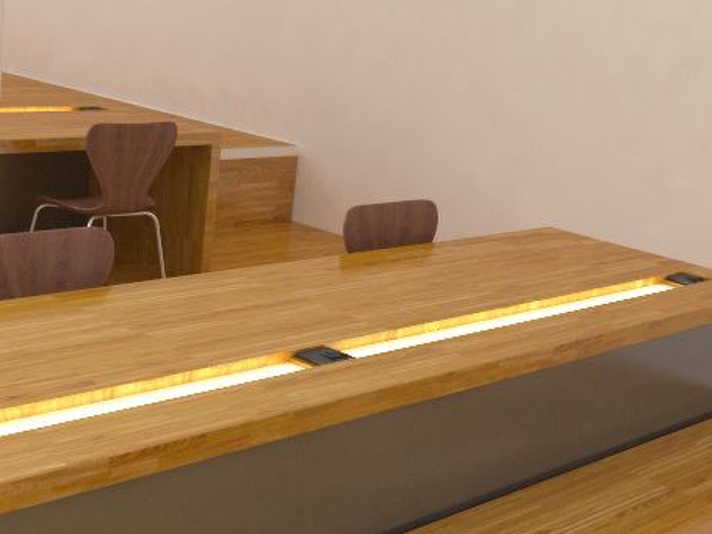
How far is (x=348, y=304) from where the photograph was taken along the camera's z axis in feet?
9.90

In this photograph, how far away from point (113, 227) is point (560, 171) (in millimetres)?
1877

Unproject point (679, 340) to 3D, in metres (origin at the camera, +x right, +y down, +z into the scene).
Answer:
(0.78, 0.18, 3.34)

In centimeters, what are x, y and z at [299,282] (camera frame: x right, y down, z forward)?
(-13, 4, 316)

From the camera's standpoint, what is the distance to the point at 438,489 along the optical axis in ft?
8.91

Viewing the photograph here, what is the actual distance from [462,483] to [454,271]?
80cm

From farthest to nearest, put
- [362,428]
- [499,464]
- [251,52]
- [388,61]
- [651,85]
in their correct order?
[251,52] → [388,61] → [651,85] → [499,464] → [362,428]

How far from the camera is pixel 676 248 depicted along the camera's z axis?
18.0 feet

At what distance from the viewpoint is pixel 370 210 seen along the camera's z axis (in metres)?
3.70

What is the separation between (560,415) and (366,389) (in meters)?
0.70

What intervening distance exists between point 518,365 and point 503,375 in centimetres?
5

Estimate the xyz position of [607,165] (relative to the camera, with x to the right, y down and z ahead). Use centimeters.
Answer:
(102, -41, 566)

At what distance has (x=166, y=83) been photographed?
7396mm

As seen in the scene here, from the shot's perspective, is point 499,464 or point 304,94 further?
point 304,94

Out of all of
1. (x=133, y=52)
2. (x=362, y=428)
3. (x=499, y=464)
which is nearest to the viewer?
(x=362, y=428)

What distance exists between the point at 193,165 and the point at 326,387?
3065 millimetres

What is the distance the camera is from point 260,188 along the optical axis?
666cm

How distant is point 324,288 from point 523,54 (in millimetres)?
3005

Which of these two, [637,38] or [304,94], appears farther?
[304,94]

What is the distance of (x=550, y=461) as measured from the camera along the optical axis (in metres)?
3.02

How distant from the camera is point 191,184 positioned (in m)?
5.41

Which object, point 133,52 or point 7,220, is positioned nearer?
point 7,220

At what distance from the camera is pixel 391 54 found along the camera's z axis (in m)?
6.35
